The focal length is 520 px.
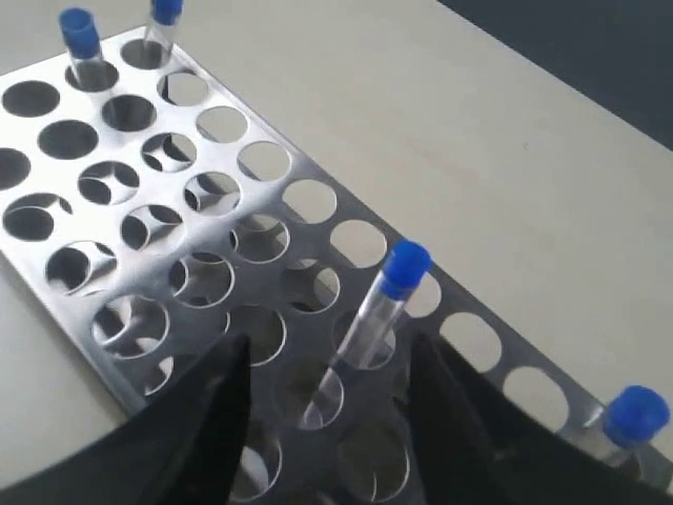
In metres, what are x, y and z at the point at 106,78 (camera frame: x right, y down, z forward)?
(-0.097, -0.065, 0.223)

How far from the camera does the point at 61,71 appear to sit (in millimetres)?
218

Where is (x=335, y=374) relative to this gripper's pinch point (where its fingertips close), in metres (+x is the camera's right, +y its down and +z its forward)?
(0.001, 0.013, 0.042)

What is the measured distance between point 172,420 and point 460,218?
10.68 inches

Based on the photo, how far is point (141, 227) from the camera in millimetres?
188

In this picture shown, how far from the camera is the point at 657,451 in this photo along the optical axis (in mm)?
161

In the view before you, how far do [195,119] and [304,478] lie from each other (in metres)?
0.14

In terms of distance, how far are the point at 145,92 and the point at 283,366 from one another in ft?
0.44

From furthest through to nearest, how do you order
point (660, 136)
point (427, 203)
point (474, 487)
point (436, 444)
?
point (660, 136), point (427, 203), point (436, 444), point (474, 487)

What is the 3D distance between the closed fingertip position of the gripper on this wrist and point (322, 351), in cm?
4.6

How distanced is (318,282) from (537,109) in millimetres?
301

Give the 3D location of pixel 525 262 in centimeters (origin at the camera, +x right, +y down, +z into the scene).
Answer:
(11.5, 1.9, 31.5)

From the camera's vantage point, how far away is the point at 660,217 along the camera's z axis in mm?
360

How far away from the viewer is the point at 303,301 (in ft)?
0.59

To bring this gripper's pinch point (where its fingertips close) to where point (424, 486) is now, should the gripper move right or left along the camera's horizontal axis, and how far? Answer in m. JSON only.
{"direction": "right", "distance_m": 0.019}

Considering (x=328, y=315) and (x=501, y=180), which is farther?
(x=501, y=180)

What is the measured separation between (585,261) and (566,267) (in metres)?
0.02

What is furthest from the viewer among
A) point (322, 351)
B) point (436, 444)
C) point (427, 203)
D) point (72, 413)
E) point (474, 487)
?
point (427, 203)

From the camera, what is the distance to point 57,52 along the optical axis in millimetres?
351

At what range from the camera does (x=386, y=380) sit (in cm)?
16.3

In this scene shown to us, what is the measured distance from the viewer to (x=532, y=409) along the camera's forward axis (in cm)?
25.8

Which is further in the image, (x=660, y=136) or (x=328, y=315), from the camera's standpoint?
(x=660, y=136)

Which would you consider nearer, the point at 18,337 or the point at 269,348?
the point at 269,348

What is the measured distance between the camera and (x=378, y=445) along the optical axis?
0.15 m

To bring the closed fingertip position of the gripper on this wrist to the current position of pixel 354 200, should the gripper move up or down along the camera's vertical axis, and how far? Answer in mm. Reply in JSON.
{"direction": "up", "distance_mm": 44}

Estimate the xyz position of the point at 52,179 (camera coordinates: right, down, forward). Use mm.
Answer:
(-101, -18, 186)

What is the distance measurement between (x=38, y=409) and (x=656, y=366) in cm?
30.7
